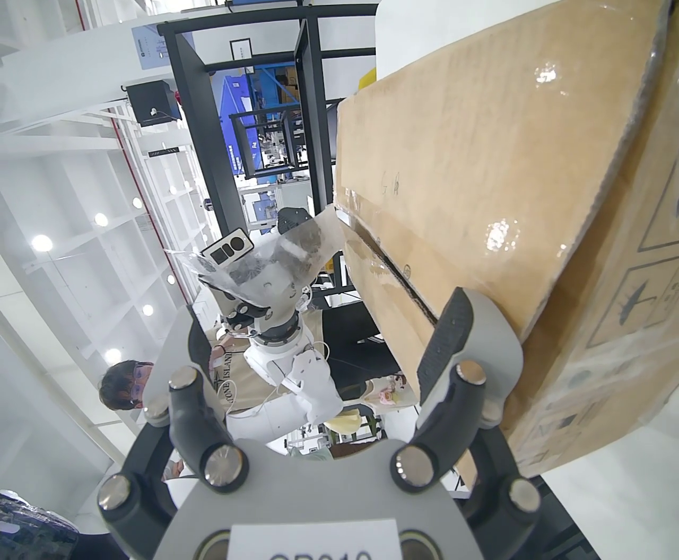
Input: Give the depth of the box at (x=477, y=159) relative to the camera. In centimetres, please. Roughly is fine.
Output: 9 cm
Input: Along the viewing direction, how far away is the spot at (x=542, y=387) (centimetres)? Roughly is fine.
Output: 8 cm
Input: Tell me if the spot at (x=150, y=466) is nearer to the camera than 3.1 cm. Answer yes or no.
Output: no
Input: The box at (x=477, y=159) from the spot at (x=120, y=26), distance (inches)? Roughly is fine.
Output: 176 in
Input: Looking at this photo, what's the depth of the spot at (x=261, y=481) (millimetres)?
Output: 55 mm
